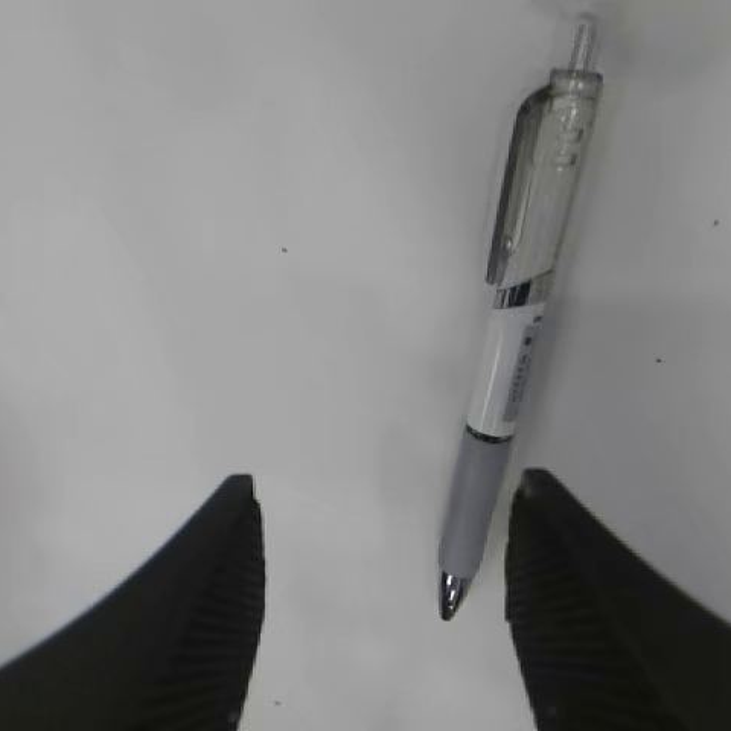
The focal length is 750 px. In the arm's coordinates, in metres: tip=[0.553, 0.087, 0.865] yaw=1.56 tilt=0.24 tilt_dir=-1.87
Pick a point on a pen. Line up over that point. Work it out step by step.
Pen: pixel (515, 351)
Spot straight below the gripper: (439, 342)
Error right in the image: about 0.019 m
Error up in the image: about 0.002 m
Image right, in the arm's axes = (cos(yaw), sin(yaw)) = (cos(1.56), sin(1.56)) = (0.011, 1.000)
Image up, in the arm's axes = (-sin(yaw), cos(yaw)) = (-1.000, 0.011)
Move = error right * image right + error up * image up = 0.019 * (0.011, 1.000) + 0.002 * (-1.000, 0.011) = (-0.002, 0.019) m
New position = tip + move = (0.553, 0.087) + (-0.002, 0.019) = (0.551, 0.106) m
Distance to move = sqrt((-0.002)^2 + 0.019^2) = 0.019 m
Lined up to begin with (within 0.02 m)? 0.019 < 0.02, so yes
